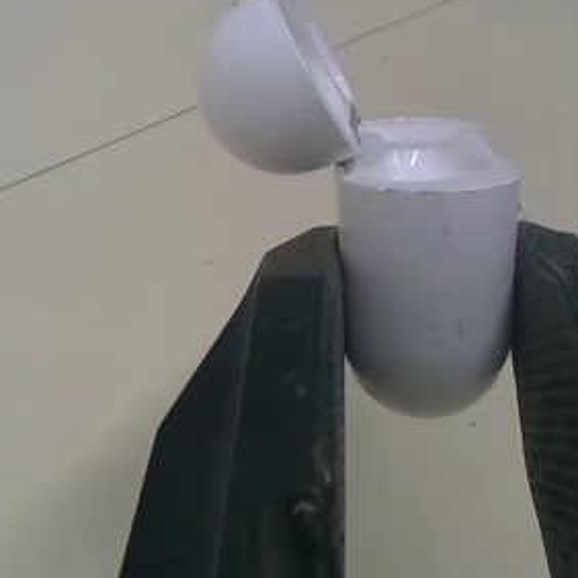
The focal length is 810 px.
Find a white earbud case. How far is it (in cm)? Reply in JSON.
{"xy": [421, 267], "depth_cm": 8.1}
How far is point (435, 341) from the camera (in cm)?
8.3
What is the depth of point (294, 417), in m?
0.064
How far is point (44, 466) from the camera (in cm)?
17.5
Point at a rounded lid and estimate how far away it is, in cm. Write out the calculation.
Position in the image: (269, 83)
Edges: (230, 9), (311, 171)
Span in the image = √((311 - 230)² + (171 - 9)²) = 181 px
True span ≈ 1.9 cm
Depth = focal length · true span / span in the image = 810 · 1.9 / 181 = 8.5 cm
